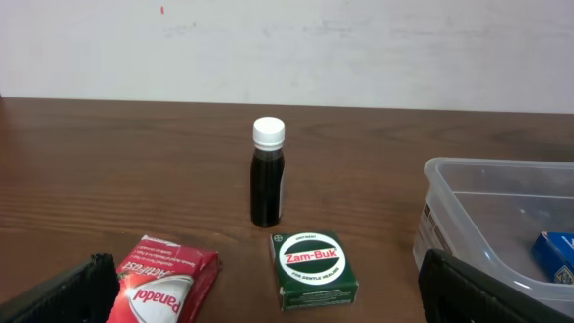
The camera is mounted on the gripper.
**If the image were rotated 180 degrees, which side would the container seen at (498, 201) be on, right or left?**
left

**If a crop mistakenly cut the part of the container seen at (498, 201) out of the photo, which half was removed, right or left?**
right

